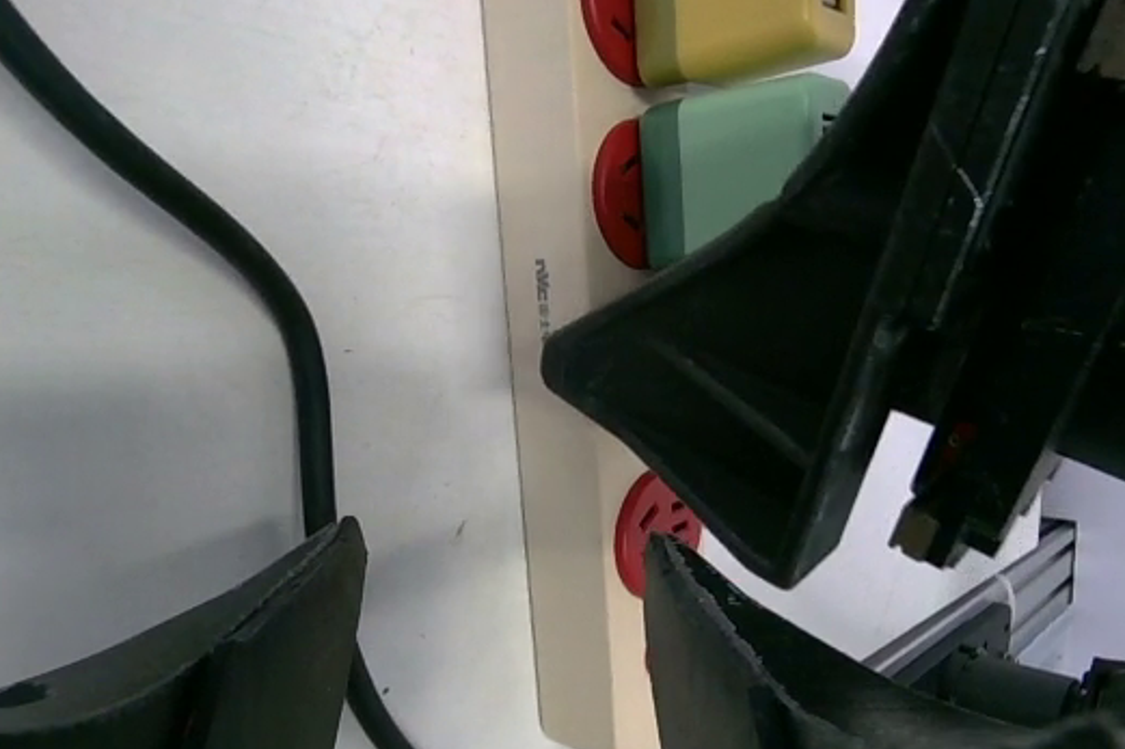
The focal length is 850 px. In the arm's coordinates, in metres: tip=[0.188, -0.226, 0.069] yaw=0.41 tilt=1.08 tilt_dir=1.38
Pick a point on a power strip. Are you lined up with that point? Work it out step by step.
Power strip: at (553, 100)
Where the gripper would land if lowered straight down: (334, 512)
Offset right in the picture: about 0.046 m
Offset up in the picture: about 0.096 m
Picture right, in the arm's axes = (cos(yaw), sin(yaw)) = (cos(0.41), sin(0.41)) = (0.917, 0.399)
Picture up, in the arm's axes = (-sin(yaw), cos(yaw)) = (-0.399, 0.917)
Move = offset right * picture right + offset up * picture up = 0.046 * (0.917, 0.399) + 0.096 * (-0.399, 0.917) = (0.004, 0.106) m
Target = tip + move = (0.188, -0.226) + (0.004, 0.106) = (0.192, -0.120) m
Length of the move = sqrt(0.004^2 + 0.106^2) = 0.106 m
Lined up (within 0.02 m)? 0.106 >= 0.02, so no
